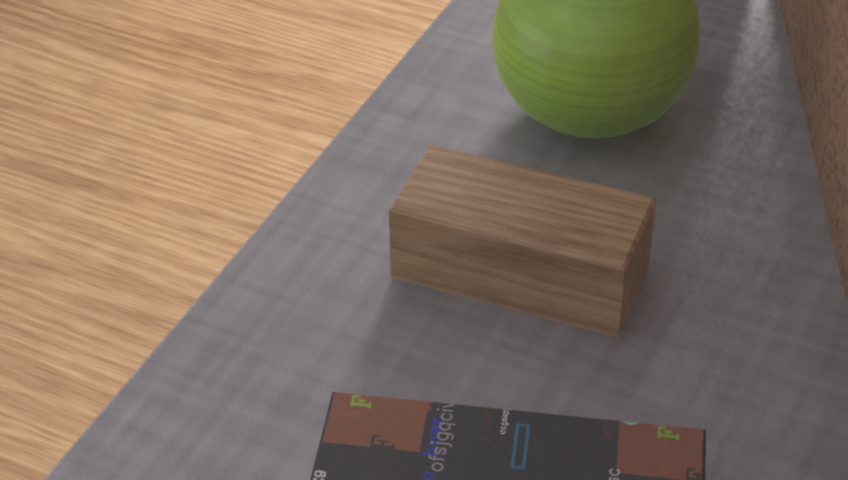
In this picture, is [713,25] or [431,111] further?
[713,25]

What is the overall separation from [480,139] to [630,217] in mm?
81

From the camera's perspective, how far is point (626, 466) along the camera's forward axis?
1.139 ft

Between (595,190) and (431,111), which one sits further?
(431,111)

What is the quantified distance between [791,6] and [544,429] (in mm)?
222

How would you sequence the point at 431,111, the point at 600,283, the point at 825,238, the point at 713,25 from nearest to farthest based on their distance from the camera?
the point at 600,283
the point at 825,238
the point at 431,111
the point at 713,25

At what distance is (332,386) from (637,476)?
9.7 cm

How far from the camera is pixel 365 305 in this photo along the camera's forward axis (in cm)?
43.3

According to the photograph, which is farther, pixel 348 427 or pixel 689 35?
pixel 689 35

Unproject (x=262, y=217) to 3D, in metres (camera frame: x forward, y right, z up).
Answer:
(1.565, -0.159, 0.022)

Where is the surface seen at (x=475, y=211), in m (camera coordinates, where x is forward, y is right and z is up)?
(0.422, 0.014, 0.008)

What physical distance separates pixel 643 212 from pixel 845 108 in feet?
0.220

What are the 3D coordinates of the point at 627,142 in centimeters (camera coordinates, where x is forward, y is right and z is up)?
(48.5, 6.2, 3.0)

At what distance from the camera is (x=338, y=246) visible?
45.1cm

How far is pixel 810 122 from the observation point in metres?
0.484

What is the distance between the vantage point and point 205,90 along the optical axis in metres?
1.721

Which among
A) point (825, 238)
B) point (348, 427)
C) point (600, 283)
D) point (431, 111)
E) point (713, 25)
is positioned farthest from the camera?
point (713, 25)

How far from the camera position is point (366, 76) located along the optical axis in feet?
5.699

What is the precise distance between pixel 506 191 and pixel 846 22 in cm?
10.6

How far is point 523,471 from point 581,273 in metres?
0.080

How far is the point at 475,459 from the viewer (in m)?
0.349

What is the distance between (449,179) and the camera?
43.2 cm

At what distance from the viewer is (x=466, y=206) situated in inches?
16.68
